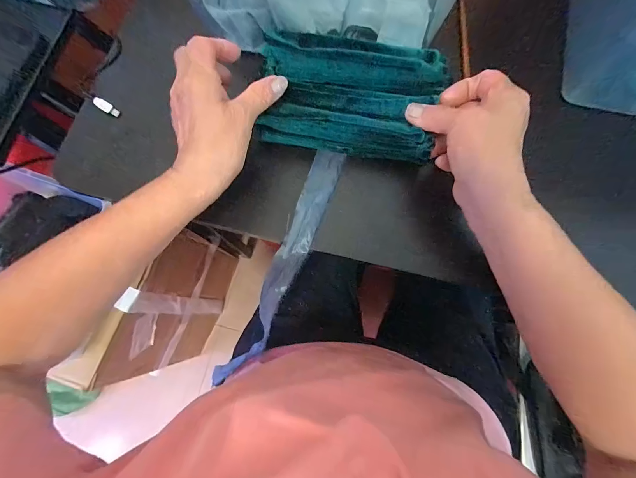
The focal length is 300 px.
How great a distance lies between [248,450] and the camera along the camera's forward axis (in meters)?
0.202

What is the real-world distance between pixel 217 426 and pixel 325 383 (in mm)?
98

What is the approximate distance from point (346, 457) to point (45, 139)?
53.0cm

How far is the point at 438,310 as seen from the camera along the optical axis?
507 millimetres

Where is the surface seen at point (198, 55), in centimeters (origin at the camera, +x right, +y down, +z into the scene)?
(-9.9, -15.2, 24.9)

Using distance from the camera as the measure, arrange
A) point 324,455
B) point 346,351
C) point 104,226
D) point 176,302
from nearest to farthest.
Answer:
point 324,455 → point 104,226 → point 346,351 → point 176,302

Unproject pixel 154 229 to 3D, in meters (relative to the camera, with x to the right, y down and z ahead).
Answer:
(-0.137, -0.008, 0.250)

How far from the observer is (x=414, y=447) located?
0.733 feet

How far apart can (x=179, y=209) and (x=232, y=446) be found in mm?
185

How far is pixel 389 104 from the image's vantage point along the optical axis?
0.961 ft

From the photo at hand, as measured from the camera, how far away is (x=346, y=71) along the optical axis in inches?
11.68

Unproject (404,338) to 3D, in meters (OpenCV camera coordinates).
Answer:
(0.156, 0.177, 0.535)

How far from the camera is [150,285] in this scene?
604 millimetres

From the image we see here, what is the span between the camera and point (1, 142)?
35.1 centimetres

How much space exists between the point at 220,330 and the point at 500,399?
0.877 meters

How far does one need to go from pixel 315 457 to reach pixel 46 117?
1.725 ft

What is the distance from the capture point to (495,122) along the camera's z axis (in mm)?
230

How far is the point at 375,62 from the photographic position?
29.2cm

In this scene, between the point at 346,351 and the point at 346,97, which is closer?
the point at 346,97

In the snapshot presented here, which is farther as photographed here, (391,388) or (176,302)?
(176,302)

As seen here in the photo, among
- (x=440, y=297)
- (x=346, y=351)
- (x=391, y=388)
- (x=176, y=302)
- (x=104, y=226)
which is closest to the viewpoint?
(x=104, y=226)

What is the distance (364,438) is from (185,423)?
0.464 feet

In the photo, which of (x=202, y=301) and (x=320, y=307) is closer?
(x=320, y=307)
